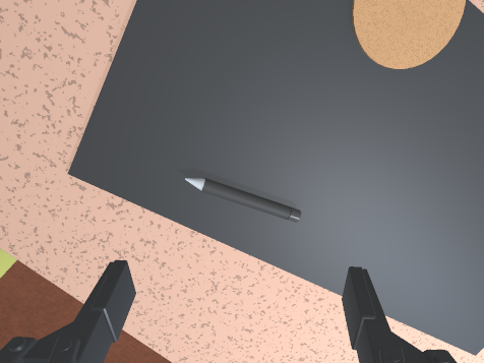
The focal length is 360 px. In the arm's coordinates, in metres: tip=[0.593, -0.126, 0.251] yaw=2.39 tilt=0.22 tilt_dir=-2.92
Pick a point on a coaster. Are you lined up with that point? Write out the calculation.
Coaster: pixel (407, 13)
Spot straight below the gripper: (226, 145)
Gap right in the picture ≈ 0.158 m
Gap up in the picture ≈ 0.116 m
Picture right, in the arm's axes = (cos(yaw), sin(yaw)) = (cos(2.39), sin(2.39)) = (-0.731, 0.683)
Picture up, in the arm's axes = (-sin(yaw), cos(yaw)) = (-0.683, -0.731)
Move = gap right × picture right + gap up × picture up = 0.158 × (-0.731, 0.683) + 0.116 × (-0.683, -0.731) = (-0.195, 0.023) m
Target = tip + move = (0.593, -0.126) + (-0.195, 0.023) = (0.398, -0.103) m
Distance to move = √((-0.195)² + 0.023²) = 0.196 m
Lined up (within 0.02 m)? 0.196 ≥ 0.02, so no
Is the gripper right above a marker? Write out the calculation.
Marker: pixel (246, 198)
Spot straight below the gripper: (226, 145)
Gap right in the picture ≈ 0.019 m
Gap up in the picture ≈ -0.051 m
Picture right, in the arm's axes = (cos(yaw), sin(yaw)) = (cos(2.39), sin(2.39)) = (-0.731, 0.683)
Picture up, in the arm's axes = (-sin(yaw), cos(yaw)) = (-0.683, -0.731)
Move = gap right × picture right + gap up × picture up = 0.019 × (-0.731, 0.683) + (-0.051) × (-0.683, -0.731) = (0.021, 0.050) m
Target = tip + move = (0.593, -0.126) + (0.021, 0.050) = (0.614, -0.076) m
Distance to move = √(0.021² + 0.050²) = 0.054 m
Lined up (within 0.02 m)? 0.054 ≥ 0.02, so no
